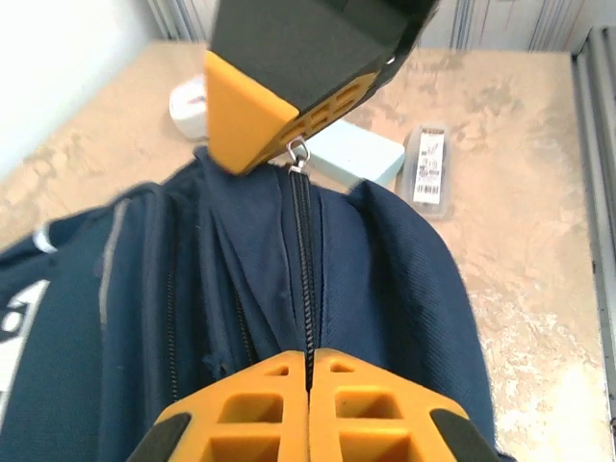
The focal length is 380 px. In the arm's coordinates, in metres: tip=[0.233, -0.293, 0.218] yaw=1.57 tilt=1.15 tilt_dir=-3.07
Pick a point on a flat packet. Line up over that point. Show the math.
Flat packet: at (429, 166)
Spot straight below the gripper: below the image
Offset right in the image ≈ 0.097 m
Offset up in the image ≈ 0.271 m
Image right, in the arm's axes = (cos(yaw), sin(yaw)) = (cos(1.57), sin(1.57)) = (0.001, 1.000)
Image up, in the arm's axes = (-sin(yaw), cos(yaw)) = (-1.000, 0.001)
Move = offset right × image right + offset up × image up = 0.097 × (0.001, 1.000) + 0.271 × (-1.000, 0.001) = (-0.271, 0.097) m
Goal = tip + move = (0.233, -0.293) + (-0.271, 0.097) = (-0.038, -0.196) m
Length of the move = √((-0.271)² + 0.097²) = 0.288 m
Already lined up (within 0.02 m)? 0.288 ≥ 0.02, so no
